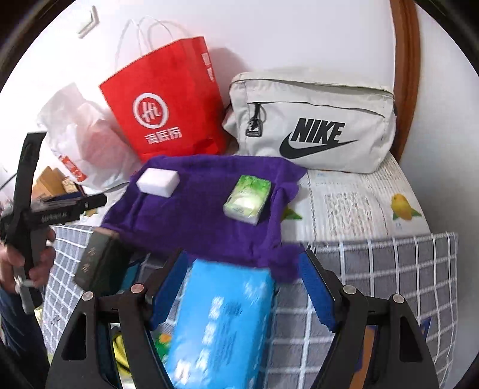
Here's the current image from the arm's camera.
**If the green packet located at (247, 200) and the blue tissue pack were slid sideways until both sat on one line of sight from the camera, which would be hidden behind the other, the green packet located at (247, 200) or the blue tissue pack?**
the green packet

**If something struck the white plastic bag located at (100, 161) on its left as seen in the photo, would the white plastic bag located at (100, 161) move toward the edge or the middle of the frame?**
the middle

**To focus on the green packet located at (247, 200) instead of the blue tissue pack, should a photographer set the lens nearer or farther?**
farther

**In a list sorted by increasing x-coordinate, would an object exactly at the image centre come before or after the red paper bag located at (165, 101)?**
after

